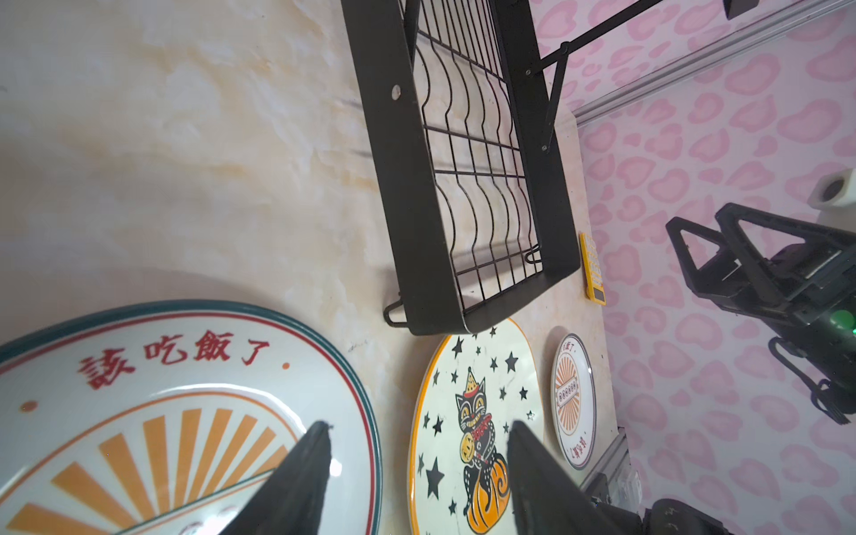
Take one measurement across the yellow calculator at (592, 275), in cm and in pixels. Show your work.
Actual span ≈ 13.8 cm
Edge pixels: (585, 234), (597, 302)
Apparent span = √((597 - 585)² + (302 - 234)²) = 69 px
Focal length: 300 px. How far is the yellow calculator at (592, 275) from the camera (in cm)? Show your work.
Distance = focal length · actual span / apparent span = 300 · 13.8 / 69 = 60.0 cm
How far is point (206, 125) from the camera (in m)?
0.167
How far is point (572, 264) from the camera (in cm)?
38.9
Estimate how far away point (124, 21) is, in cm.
14.8
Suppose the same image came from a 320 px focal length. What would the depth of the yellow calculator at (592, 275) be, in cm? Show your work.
Distance = focal length · actual span / apparent span = 320 · 13.8 / 69 = 64.0 cm
